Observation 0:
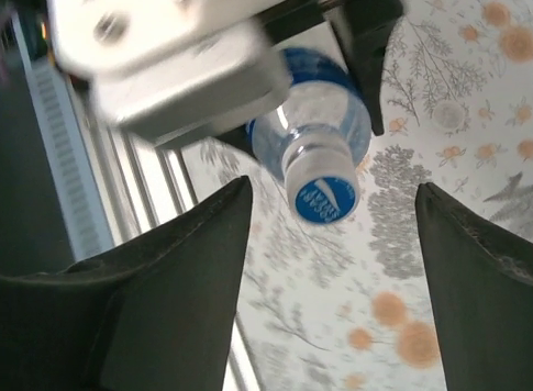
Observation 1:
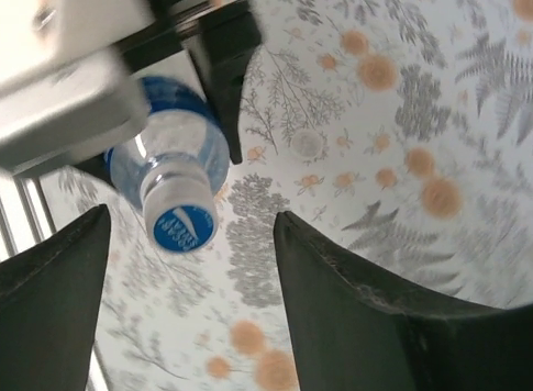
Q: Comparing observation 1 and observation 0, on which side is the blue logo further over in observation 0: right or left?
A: Right
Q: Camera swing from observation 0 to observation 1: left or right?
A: Right
